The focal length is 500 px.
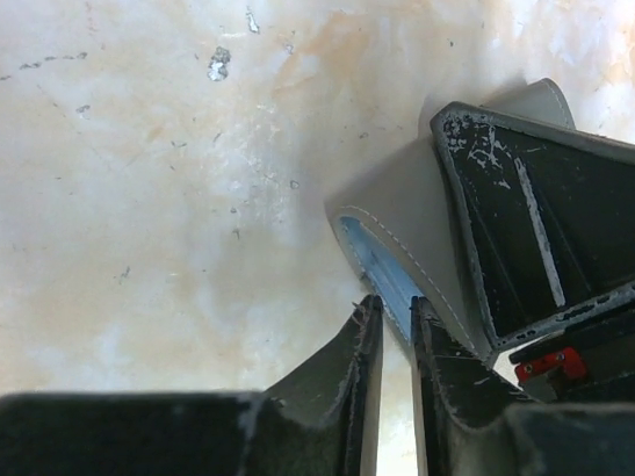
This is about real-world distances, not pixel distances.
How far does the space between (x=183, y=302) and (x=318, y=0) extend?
96 mm

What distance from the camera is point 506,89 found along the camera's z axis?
18.8 centimetres

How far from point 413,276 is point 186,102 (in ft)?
0.260

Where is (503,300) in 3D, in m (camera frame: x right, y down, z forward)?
(0.054, 0.018, 0.138)

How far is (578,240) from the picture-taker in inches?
4.74

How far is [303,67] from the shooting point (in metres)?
0.151

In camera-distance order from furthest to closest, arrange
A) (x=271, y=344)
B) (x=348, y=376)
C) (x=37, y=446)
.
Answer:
(x=271, y=344), (x=348, y=376), (x=37, y=446)

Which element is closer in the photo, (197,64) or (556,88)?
(197,64)

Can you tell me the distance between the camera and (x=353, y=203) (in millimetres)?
160

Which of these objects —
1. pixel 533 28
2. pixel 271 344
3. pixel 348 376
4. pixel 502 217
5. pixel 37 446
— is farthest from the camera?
pixel 533 28

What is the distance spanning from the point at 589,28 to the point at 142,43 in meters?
0.181

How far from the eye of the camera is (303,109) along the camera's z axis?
0.153 meters

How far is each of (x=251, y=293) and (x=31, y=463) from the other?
12.4 centimetres

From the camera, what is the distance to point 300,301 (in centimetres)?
16.5

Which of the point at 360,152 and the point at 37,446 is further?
the point at 360,152

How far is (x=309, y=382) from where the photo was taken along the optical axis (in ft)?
0.278

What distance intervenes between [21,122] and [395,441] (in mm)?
161

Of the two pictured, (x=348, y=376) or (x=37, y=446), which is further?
(x=348, y=376)

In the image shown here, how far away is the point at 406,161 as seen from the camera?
0.167 metres

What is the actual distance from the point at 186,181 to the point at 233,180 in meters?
0.013

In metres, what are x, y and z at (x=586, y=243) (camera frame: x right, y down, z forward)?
(0.068, 0.001, 0.119)

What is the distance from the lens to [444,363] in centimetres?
9.1

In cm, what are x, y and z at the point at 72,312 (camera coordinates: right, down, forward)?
(-6.1, 1.9, 13.7)
